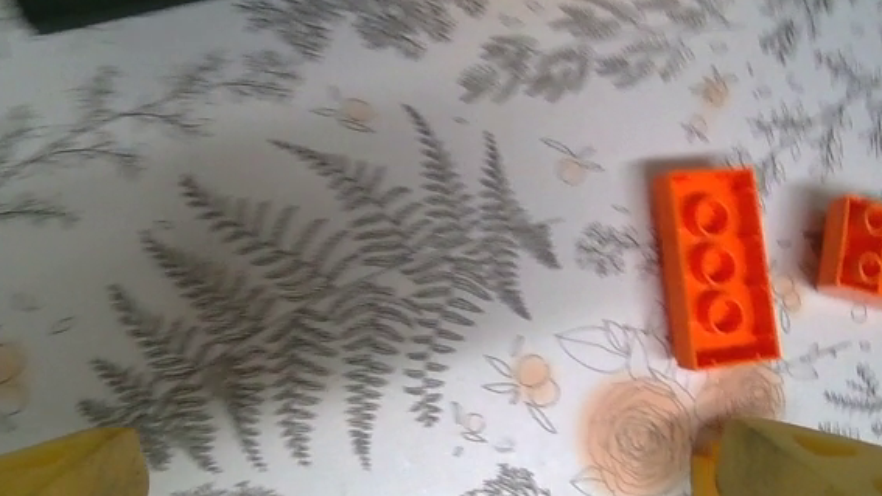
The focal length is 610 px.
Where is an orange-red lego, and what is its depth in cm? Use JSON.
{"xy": [705, 209], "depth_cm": 20.1}
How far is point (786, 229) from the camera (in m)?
0.215
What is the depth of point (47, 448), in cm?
8.3
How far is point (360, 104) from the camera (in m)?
0.193
